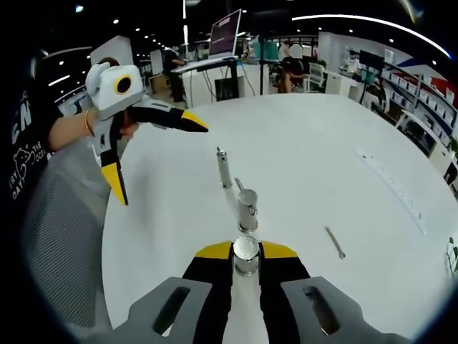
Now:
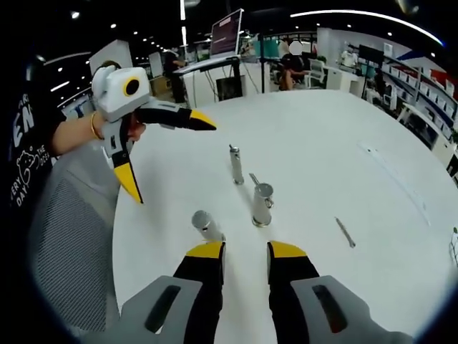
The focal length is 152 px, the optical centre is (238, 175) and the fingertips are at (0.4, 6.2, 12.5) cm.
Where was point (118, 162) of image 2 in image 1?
[106, 161]
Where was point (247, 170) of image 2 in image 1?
[236, 173]
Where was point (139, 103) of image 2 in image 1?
[131, 101]
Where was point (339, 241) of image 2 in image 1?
[329, 250]
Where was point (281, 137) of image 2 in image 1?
[274, 140]
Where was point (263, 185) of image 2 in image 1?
[248, 191]
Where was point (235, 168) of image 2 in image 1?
[222, 172]
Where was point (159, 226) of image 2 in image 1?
[147, 228]
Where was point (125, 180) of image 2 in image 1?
[111, 180]
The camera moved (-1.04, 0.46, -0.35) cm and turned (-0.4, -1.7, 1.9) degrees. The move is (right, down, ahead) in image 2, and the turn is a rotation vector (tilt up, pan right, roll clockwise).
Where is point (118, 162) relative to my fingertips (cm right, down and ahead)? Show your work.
Same point in image 1: (106, 161)
Lens distortion: too large to triangulate
Depth by eye ≈ 14.2 cm
Right of the camera ≈ -14.6 cm
Down from the camera ≈ -1.6 cm
Offset = (right, down, depth) − fingertips = (-14.6, -1.6, 14.2) − (0.4, 6.2, 12.5) = (-15.0, -7.8, 1.7) cm
Is that point where the fingertips would close? no
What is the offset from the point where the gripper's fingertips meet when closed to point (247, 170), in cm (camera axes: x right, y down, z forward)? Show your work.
Same point in image 1: (236, 173)
Lens distortion: small
Corrected for the turn = (236, 173) rotated by (0.4, 1.7, -1.9) degrees = (240, 172)
Parallax in x = 240 − 247 = -7 px, too small to triangulate
Depth by eye ≈ 26.4 cm
Right of the camera = (x − centre x) × depth / focal length = (247 − 238) × 26.4 / 152 = 1.6 cm
Down from the camera = (y − centre y) × depth / focal length = (170 − 175) × 26.4 / 152 = -0.9 cm
Offset = (right, down, depth) − fingertips = (1.6, -0.9, 26.4) − (0.4, 6.2, 12.5) = (1.2, -7.1, 13.9) cm
Is that point where the fingertips would close? no
